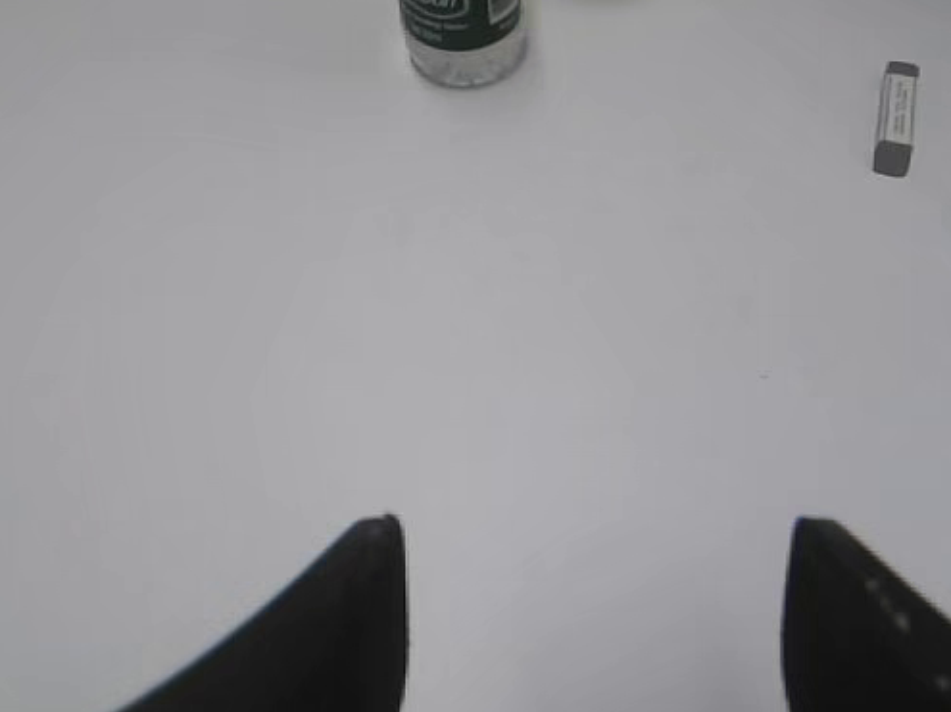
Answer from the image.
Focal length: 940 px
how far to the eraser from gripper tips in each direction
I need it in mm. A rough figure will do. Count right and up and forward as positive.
[142, 5, 341]
